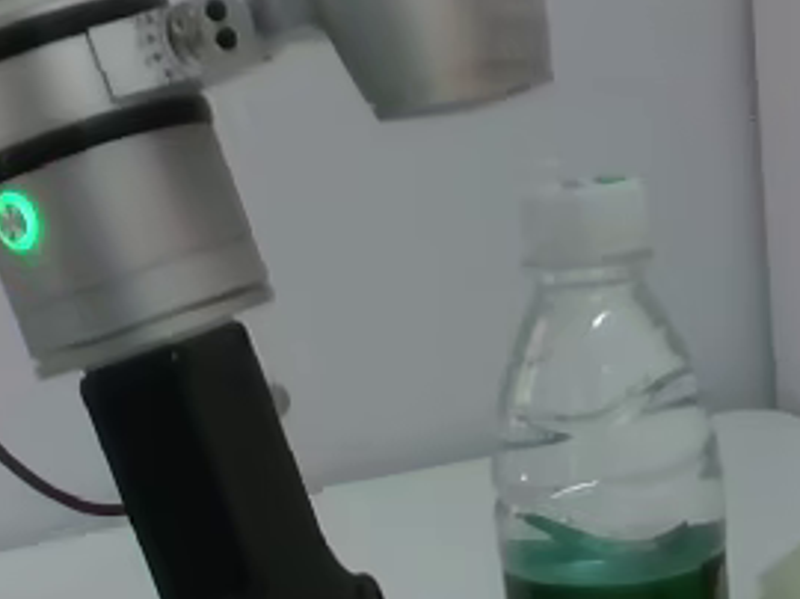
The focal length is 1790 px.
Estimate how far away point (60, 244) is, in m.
0.380
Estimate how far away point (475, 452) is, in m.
0.957
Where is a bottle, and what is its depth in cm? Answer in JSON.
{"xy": [614, 511], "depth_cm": 44.2}
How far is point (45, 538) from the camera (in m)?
0.883
